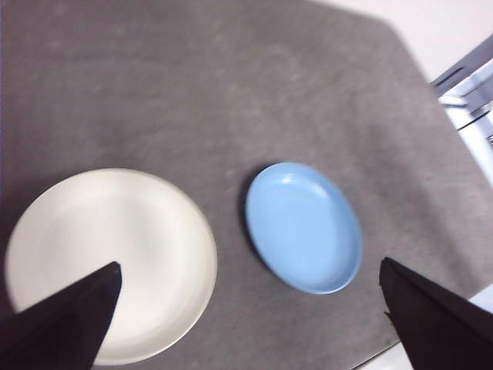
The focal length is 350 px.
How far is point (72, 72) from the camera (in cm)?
45.6
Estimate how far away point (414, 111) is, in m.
0.91
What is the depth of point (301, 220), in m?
0.53
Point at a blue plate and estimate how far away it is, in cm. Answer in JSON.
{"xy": [303, 227], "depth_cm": 52.6}
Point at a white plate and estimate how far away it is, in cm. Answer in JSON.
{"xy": [100, 217], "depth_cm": 39.2}
